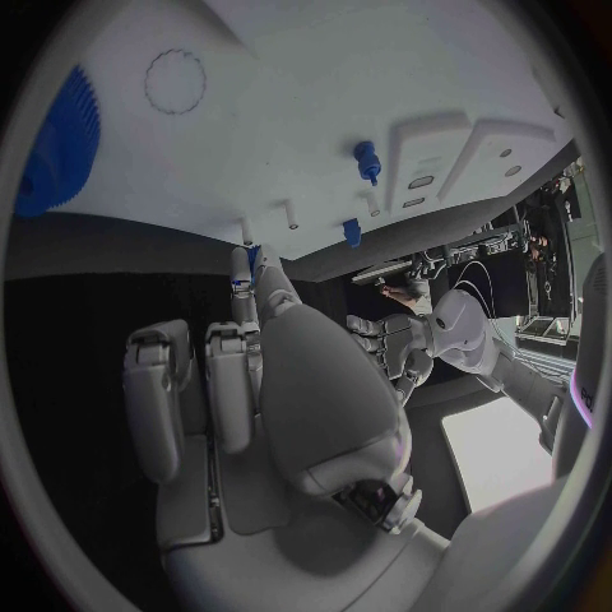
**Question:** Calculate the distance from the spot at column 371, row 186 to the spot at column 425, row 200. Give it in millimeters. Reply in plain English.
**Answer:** Straight-line distance, the spot at column 371, row 186 to the spot at column 425, row 200: 75 millimeters.

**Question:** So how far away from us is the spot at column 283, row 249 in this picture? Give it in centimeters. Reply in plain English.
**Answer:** In this image, the depth of the spot at column 283, row 249 is roughly 22.1 centimeters.

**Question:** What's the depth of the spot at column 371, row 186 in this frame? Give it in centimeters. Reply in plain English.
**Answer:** From where the picture was taken, the spot at column 371, row 186 is about 12.3 centimeters away.

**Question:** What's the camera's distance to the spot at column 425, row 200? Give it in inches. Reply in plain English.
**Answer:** The spot at column 425, row 200 appears at a camera distance of 5.5 inches.

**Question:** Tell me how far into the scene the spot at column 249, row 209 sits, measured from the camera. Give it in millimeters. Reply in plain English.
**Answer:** Along the camera's viewing axis, the spot at column 249, row 209 is 118 millimeters out.

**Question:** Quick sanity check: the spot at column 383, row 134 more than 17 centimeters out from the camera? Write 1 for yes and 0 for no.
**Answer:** 0

